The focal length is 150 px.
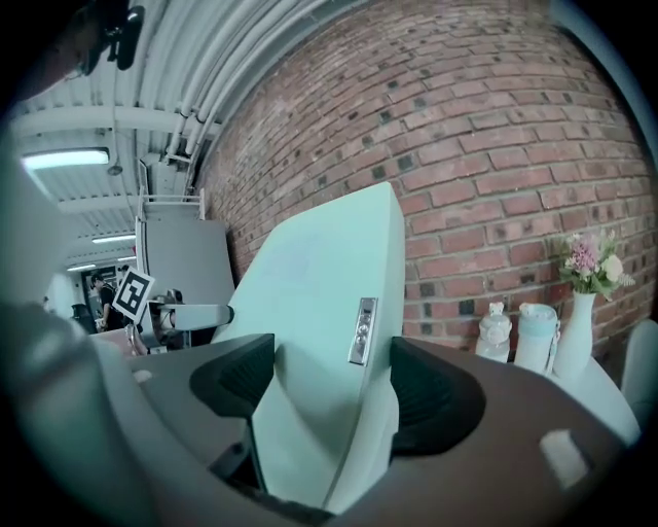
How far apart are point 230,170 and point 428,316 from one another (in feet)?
4.666

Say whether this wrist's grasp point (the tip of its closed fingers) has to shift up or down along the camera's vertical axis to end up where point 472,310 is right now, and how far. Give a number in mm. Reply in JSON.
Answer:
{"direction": "down", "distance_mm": 76}

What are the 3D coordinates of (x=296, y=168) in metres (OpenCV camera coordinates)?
(-0.147, -0.378, 0.575)

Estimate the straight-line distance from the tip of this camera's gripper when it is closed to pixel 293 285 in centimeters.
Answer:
4.1

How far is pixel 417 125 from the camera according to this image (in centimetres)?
31.7

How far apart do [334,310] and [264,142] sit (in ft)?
3.147

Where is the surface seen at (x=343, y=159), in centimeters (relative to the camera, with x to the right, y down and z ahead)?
(3.7, -33.3, 45.8)

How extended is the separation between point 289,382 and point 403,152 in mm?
514

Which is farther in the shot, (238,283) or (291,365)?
(238,283)

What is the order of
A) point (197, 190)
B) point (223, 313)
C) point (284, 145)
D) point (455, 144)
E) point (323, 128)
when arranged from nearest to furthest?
point (223, 313) → point (455, 144) → point (323, 128) → point (284, 145) → point (197, 190)

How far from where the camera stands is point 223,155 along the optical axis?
1024 millimetres

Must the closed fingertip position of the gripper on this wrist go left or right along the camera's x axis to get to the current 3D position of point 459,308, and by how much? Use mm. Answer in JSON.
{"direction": "right", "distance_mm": 337}

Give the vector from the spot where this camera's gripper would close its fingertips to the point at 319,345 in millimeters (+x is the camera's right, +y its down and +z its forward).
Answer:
(0, -5, -26)

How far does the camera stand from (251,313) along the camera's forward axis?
12.5 cm

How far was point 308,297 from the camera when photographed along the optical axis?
102mm

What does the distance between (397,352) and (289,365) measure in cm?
6.4

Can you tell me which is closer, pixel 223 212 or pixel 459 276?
pixel 459 276

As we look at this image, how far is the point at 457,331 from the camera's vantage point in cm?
33.4

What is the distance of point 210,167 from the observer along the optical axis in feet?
4.114

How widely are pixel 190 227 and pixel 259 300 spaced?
99.6 centimetres

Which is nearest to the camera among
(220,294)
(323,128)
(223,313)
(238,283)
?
(223,313)

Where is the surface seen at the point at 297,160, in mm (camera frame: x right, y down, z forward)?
(-143, -412, 567)

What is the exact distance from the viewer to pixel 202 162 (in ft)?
4.907

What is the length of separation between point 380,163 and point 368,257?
42.8cm

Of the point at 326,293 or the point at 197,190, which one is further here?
the point at 197,190

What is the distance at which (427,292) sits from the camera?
0.377 metres

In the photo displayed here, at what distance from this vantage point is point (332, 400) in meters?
0.059
